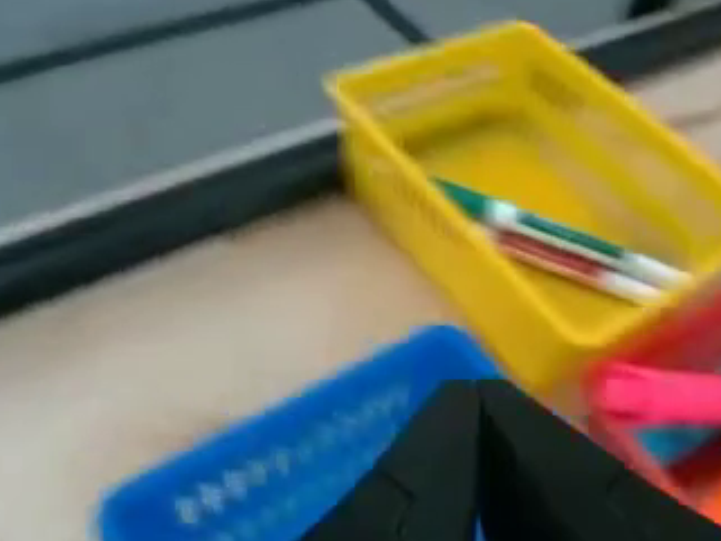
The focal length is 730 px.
(1) Judge whether the spot at pixel (x=432, y=315) lies more than 10 cm away from the camera. (yes/no)
Solution: yes
(2) The spot at pixel (x=194, y=418) is further than the spot at pixel (x=232, y=447) by how much (centimetres)? Digits only.
Solution: 6.6
(3) How far is the spot at pixel (x=81, y=221) from where the picture was taken (centimetres)? Digits only.
Solution: 29.2
(4) Between the spot at pixel (x=250, y=160) and the spot at pixel (x=194, y=418), how far is it (centimetres)? Digits only.
Solution: 11.9
(5) What's the 3D distance the spot at pixel (x=232, y=447) to the spot at pixel (x=405, y=191) (centimetres)? Digits only.
Solution: 12.7
